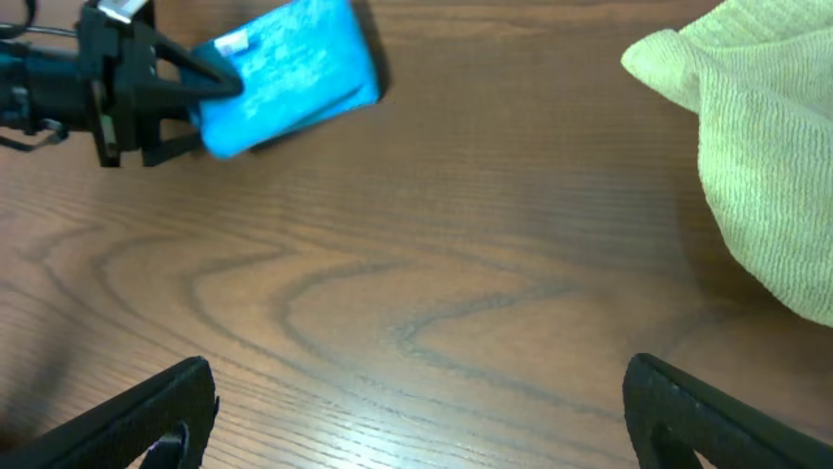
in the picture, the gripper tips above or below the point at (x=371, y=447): above
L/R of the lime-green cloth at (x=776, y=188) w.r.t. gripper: right
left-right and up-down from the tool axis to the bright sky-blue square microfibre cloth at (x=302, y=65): left: 8.7cm / up: 5.4cm
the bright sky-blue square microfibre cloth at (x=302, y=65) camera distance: 32.3cm
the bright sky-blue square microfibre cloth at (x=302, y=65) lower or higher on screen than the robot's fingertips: higher
